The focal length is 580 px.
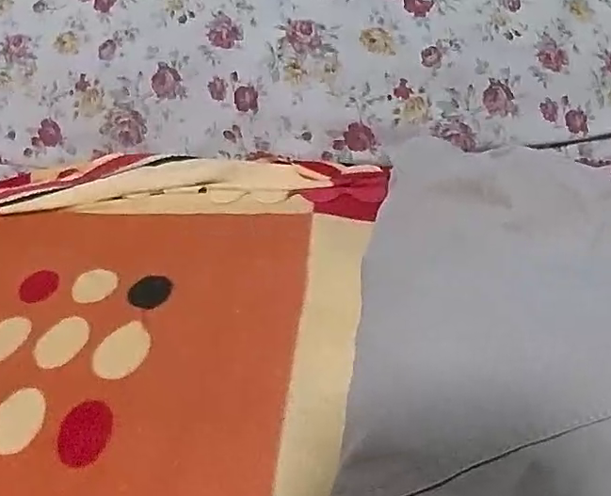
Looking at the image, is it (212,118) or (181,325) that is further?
(212,118)

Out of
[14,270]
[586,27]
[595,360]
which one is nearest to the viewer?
[595,360]

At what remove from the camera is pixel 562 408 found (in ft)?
0.49

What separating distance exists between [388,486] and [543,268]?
101 mm

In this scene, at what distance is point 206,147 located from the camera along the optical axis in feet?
1.50

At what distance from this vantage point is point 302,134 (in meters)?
0.45

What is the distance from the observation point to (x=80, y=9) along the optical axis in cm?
45.4

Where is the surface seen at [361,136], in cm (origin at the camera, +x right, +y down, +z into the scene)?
(4.1, -8.8, 44.5)

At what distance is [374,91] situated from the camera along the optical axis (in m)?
0.44

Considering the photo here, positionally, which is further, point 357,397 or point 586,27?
point 586,27

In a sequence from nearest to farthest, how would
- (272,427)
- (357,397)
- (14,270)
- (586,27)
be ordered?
1. (357,397)
2. (272,427)
3. (14,270)
4. (586,27)

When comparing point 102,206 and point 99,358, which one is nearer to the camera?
point 99,358

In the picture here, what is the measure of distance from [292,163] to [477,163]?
0.21 meters

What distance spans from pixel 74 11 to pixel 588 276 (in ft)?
1.51

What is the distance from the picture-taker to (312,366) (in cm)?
26.0

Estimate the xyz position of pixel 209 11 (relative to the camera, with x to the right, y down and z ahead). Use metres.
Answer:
(-0.081, -0.196, 0.445)

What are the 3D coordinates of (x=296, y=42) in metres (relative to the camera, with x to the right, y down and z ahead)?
(-0.011, -0.163, 0.439)

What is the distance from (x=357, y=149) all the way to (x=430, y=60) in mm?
91

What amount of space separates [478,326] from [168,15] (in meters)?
0.38

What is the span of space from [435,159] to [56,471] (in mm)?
230

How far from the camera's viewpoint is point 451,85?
433 mm

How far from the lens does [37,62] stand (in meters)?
0.46

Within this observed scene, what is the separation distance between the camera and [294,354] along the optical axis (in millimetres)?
267
